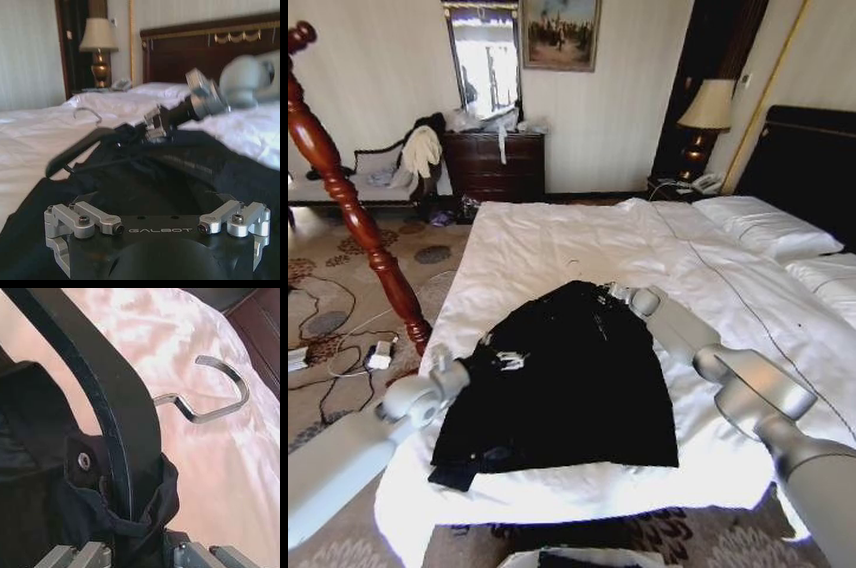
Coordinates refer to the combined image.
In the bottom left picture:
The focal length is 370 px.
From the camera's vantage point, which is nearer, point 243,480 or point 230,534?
point 230,534

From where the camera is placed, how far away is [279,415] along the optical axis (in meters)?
1.217

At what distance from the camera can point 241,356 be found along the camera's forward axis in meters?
1.313

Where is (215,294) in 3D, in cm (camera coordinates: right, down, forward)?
(56.1, -99.6, 284.6)

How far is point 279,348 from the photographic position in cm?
270.7

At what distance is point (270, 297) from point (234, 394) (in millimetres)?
2117

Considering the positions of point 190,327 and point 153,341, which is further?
point 190,327

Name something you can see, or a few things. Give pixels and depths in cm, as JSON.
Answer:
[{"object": "hook", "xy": [243, 392], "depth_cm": 94.4}]

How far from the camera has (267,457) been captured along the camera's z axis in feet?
2.752

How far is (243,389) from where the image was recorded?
95.2 centimetres

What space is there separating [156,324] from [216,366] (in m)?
0.245

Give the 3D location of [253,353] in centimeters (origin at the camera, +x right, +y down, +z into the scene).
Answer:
(83.4, -55.0, 281.0)

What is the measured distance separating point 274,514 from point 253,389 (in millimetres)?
537

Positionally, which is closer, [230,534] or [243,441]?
[230,534]

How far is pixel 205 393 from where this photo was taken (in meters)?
0.767

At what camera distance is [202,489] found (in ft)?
1.693

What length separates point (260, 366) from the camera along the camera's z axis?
9.124ft

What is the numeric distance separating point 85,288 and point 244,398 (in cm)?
47.4
